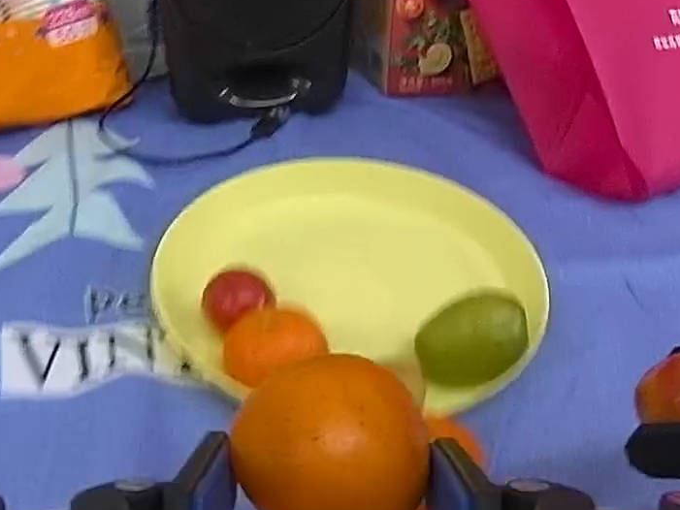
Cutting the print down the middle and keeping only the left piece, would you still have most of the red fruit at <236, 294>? yes
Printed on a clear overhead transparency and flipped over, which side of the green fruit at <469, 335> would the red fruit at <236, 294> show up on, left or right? right
